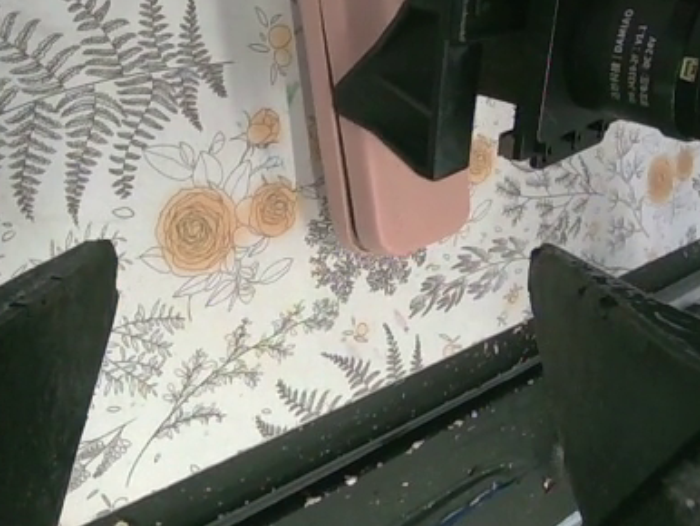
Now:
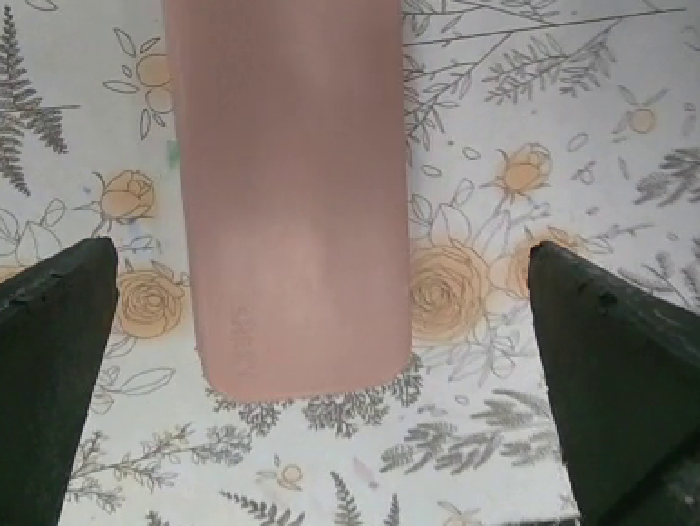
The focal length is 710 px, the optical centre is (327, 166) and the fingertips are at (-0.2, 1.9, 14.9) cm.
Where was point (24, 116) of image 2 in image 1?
[199, 70]
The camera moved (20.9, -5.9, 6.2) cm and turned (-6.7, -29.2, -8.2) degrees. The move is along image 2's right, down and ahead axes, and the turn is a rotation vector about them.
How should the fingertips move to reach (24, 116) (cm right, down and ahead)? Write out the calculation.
Match in image 1: (199, 70)
Lens distortion: small
Corrected for the turn = (199, 70) rotated by (6.7, 29.2, 8.2) degrees = (595, -16)
Disparity in x = 595 − 24 = 571 px
Pixels from centre = 595 − 327 = 268 px
Depth = (focal length × move right − pixels from centre × move ahead) ÷ disparity = (710 × 20.9 − 268 × 6.2) ÷ 571 = (14839 − 1661.6) ÷ 571 = 13177.4 ÷ 571 = 23.1 cm
Right of the camera = (x − centre x) × depth ÷ focal length = (24 − 327) × 23.1 ÷ 710 = -9.9 cm
Down from the camera = (y − centre y) × depth ÷ focal length = (116 − 166) × 23.1 ÷ 710 = -1.6 cm
From the fingertips = (right, down, depth) − fingertips = (-9.9, -1.6, 23.1) − (-0.2, 1.9, 14.9) = (-9.7, -3.5, 8.2) cm
Is that point where the fingertips would close? no
